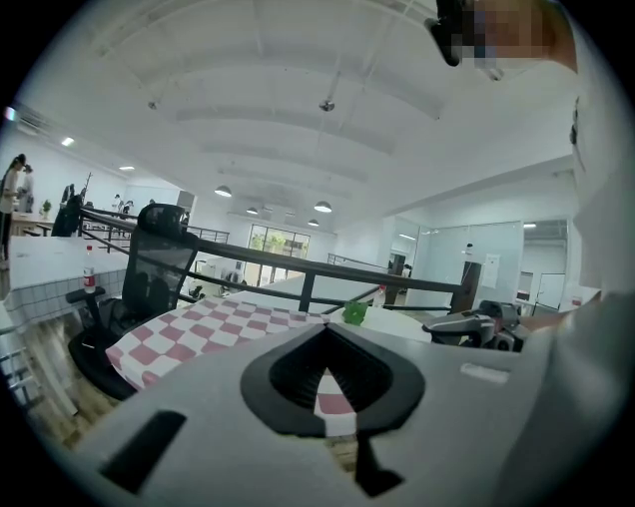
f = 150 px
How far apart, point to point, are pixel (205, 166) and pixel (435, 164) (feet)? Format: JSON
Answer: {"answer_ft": 23.2}
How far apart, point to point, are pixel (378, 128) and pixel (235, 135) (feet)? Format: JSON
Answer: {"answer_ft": 12.7}
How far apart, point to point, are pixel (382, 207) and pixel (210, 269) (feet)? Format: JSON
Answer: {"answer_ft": 23.3}
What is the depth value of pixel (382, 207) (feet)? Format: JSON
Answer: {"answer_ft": 11.5}
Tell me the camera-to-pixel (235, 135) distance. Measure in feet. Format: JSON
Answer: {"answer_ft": 11.2}
